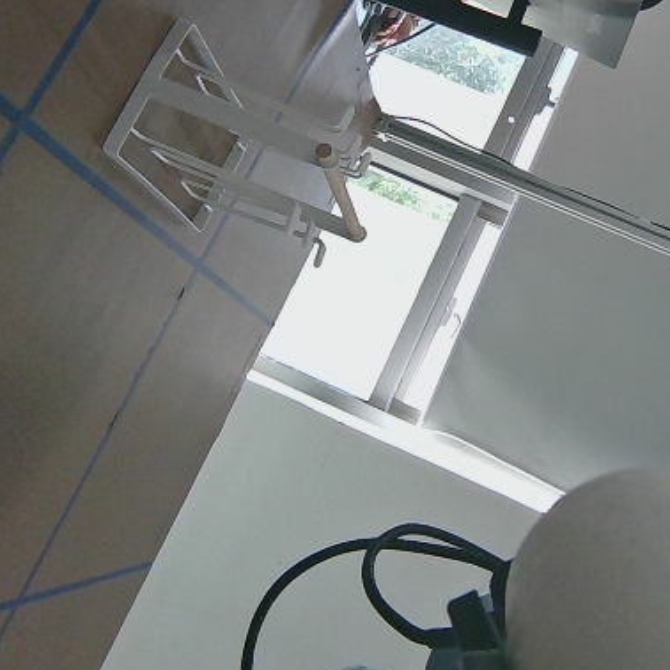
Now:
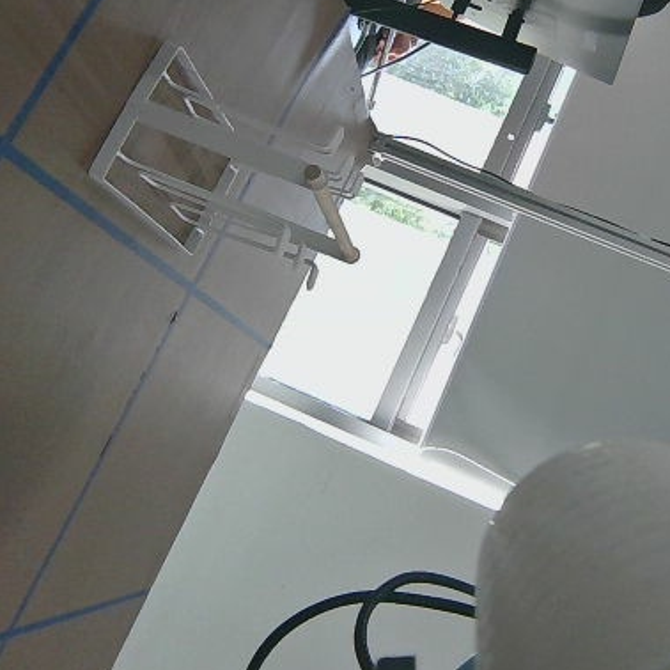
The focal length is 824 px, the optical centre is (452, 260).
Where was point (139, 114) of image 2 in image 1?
[152, 90]
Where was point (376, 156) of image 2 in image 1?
[379, 137]
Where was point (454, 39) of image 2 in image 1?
[459, 21]
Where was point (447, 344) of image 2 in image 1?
[445, 326]
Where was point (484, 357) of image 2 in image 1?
[483, 339]
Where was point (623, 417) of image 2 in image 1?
[619, 400]
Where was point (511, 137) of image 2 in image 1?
[511, 120]
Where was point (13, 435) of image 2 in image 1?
[25, 405]
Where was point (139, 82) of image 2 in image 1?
[152, 58]
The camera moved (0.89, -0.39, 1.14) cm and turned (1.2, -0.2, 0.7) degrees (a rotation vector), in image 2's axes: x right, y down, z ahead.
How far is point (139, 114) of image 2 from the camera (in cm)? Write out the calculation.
In image 1: (152, 90)
Lens distortion: small
Without the rotation = (152, 90) rotated by (-1.2, 0.2, -0.7) degrees = (155, 112)
Parallax in x = 155 - 139 = 16 px
Pixels from centre = 155 - 452 = -297 px
Depth = (focal length × move right - pixels from centre × move ahead) / parallax = (824 × 0.89 - (-297) × 1.14) / 16 = (733.36 - (-338.58)) / 16 = 1071.94 / 16 = 67.0 cm
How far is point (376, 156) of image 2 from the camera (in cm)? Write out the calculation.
In image 1: (379, 137)
Lens distortion: small
Without the rotation = (379, 137) rotated by (-1.2, 0.2, -0.7) degrees = (381, 156)
Parallax in x = 381 - 376 = 5 px, too small to triangulate
Depth ≈ 141.0 cm
